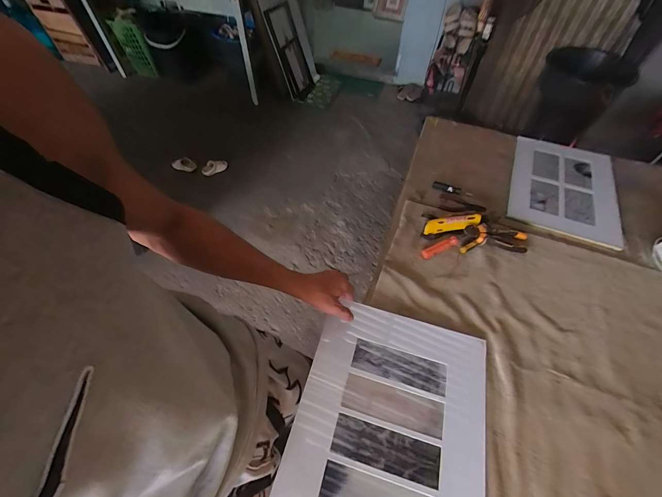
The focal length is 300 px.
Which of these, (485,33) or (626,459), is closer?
(626,459)

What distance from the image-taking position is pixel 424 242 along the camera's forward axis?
0.697m

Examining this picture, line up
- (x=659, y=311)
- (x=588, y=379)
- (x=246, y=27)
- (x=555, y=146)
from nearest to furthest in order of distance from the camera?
(x=588, y=379)
(x=659, y=311)
(x=555, y=146)
(x=246, y=27)

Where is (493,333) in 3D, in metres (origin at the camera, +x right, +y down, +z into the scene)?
(0.310, 0.163, 0.571)

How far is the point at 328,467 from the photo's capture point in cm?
45.8

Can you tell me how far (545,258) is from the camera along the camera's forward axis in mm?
668

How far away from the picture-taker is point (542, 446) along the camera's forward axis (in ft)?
1.540

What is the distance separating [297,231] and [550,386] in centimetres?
137.2

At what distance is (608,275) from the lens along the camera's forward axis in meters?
0.642

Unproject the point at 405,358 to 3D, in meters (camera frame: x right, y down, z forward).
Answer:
(0.134, 0.197, 0.539)

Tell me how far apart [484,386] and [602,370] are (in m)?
0.218

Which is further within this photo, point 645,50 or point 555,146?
point 645,50

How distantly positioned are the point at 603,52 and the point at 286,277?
2483 millimetres

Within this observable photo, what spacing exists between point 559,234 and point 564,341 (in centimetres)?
27.0

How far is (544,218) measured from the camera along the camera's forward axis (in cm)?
72.8

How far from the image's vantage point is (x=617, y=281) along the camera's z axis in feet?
2.083

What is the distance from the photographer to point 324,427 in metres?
0.663

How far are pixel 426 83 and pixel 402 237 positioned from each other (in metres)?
2.288

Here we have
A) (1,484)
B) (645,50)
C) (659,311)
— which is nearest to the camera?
(1,484)

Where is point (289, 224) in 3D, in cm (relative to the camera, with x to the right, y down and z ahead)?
(-24.3, -14.0, 175.1)

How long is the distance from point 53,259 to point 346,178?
6.257 ft

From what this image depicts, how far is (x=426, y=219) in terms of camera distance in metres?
0.735

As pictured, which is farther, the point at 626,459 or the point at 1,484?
the point at 626,459
